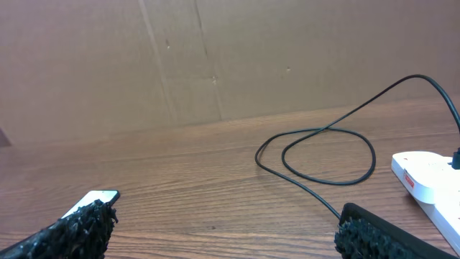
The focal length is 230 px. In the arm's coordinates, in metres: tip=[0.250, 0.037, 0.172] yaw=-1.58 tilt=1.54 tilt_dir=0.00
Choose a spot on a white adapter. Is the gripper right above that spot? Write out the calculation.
White adapter: pixel (424, 171)
Going straight down, the gripper lands: below the image
Offset right in the image ~ 0.206 m
Offset up in the image ~ 0.152 m
Image right, in the arm's axes = (cos(yaw), sin(yaw)) = (cos(-1.58), sin(-1.58)) = (-0.009, -1.000)
Image up, in the arm's axes = (-sin(yaw), cos(yaw)) = (1.000, -0.009)
Move = offset right * image right + offset up * image up = 0.206 * (-0.009, -1.000) + 0.152 * (1.000, -0.009) = (0.150, -0.207) m
Target = tip + move = (0.250, 0.037) + (0.150, -0.207) = (0.400, -0.170) m
Distance to move = sqrt(0.150**2 + (-0.207)**2) = 0.256 m
Lined up (within 0.02 m)? 0.256 >= 0.02, so no
